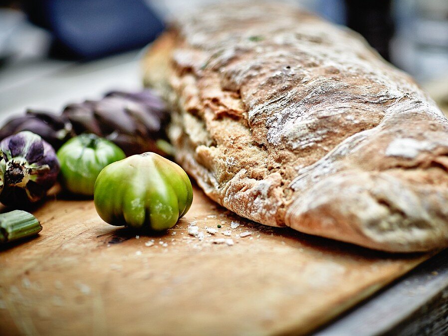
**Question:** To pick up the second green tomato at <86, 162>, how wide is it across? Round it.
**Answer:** 5 cm

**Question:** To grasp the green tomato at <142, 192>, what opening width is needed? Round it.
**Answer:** 6 cm

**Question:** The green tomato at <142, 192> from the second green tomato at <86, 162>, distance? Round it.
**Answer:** 10 cm

